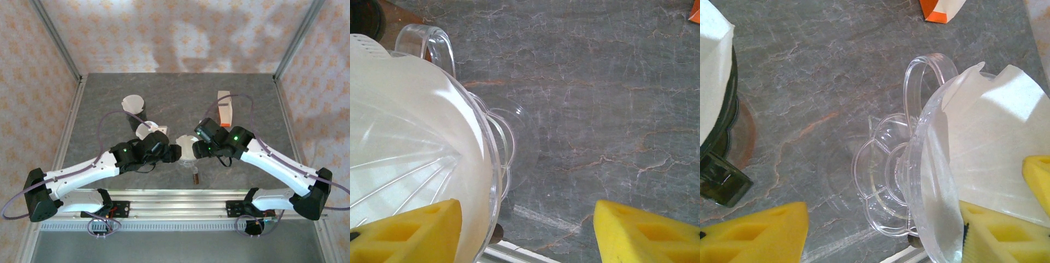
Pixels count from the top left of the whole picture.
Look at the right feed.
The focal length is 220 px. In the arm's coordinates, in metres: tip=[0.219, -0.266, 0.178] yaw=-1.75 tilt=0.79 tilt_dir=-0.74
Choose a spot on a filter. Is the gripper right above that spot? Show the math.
Filter: pixel (995, 142)
Where the gripper would land: (806, 190)
Error right in the image: about 0.082 m
Error up in the image: about 0.034 m
Image right, in the arm's axes = (cos(yaw), sin(yaw)) = (cos(-1.75), sin(-1.75)) = (-0.178, -0.984)
Image up, in the arm's axes = (-sin(yaw), cos(yaw)) = (0.984, -0.178)
Move = error right * image right + error up * image up = 0.082 * (-0.178, -0.984) + 0.034 * (0.984, -0.178) = (0.019, -0.087) m
Target = tip + move = (0.219, -0.266) + (0.019, -0.087) = (0.238, -0.353) m
Length of the move = sqrt(0.019^2 + (-0.087)^2) = 0.089 m
Lined up (within 0.02 m)? 0.089 >= 0.02, so no
